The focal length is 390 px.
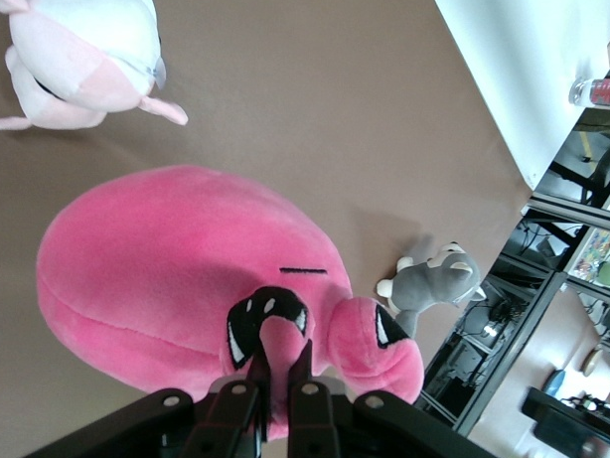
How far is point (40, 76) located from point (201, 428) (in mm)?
322

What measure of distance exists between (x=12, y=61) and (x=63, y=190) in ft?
0.46

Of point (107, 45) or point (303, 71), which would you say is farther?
point (303, 71)

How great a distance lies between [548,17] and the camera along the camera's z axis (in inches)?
34.57

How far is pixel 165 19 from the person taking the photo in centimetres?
44.5

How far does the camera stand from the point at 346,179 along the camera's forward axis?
68.8 cm

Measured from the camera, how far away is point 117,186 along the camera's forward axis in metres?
0.19

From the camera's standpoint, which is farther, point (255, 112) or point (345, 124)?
point (345, 124)

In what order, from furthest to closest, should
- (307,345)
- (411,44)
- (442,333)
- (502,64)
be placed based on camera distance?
(442,333)
(502,64)
(411,44)
(307,345)

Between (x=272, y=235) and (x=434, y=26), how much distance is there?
0.67 m

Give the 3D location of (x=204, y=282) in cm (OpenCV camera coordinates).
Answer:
(-4.7, 2.5, 17.9)

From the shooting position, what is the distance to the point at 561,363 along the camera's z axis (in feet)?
6.30

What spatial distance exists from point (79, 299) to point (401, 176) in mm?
683

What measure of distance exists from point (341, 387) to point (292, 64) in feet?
1.70

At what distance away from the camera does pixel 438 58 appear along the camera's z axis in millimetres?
721

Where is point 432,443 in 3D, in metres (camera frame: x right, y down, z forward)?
(0.031, 0.052, 0.092)

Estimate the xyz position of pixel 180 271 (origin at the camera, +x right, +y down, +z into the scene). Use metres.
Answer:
(-0.058, 0.020, 0.179)

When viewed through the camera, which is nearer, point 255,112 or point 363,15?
point 255,112

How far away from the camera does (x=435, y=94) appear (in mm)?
749

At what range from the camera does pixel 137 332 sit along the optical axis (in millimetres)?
174

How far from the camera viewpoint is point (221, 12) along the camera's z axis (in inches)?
18.78

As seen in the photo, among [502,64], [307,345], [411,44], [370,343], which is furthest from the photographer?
[502,64]

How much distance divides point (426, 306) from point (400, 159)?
0.31 meters
